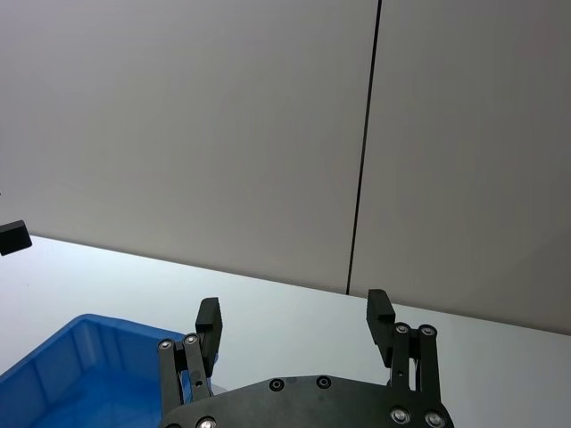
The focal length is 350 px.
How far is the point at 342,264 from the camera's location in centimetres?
56.7

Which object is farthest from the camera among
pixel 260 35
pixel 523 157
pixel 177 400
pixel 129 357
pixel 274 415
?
pixel 260 35

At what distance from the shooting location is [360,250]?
548 millimetres

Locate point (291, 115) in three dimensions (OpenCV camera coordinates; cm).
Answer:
(1.1, -14.2, 50.3)

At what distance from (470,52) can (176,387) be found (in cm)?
46.3

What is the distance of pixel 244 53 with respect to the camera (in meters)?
0.490

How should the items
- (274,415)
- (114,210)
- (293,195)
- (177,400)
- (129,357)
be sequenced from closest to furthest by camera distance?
(274,415) < (177,400) < (129,357) < (293,195) < (114,210)

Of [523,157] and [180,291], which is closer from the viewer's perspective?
[523,157]

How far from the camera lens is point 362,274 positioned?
22.14 inches

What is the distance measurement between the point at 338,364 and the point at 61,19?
660 mm

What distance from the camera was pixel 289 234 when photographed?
1.882 feet

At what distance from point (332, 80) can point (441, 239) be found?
0.891ft

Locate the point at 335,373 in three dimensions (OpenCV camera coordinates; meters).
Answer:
(0.064, 0.193, 0.426)

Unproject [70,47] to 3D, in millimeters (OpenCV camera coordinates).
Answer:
(-343, -269, 561)

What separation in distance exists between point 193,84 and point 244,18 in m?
0.122

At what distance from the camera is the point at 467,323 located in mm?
516

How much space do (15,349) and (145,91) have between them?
1.323 ft

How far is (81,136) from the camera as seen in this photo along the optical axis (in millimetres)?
619

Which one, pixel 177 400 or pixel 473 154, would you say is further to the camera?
pixel 473 154

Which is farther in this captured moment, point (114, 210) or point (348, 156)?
point (114, 210)

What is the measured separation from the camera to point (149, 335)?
37.9 cm

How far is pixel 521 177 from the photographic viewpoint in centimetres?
44.3

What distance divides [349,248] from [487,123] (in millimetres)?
254
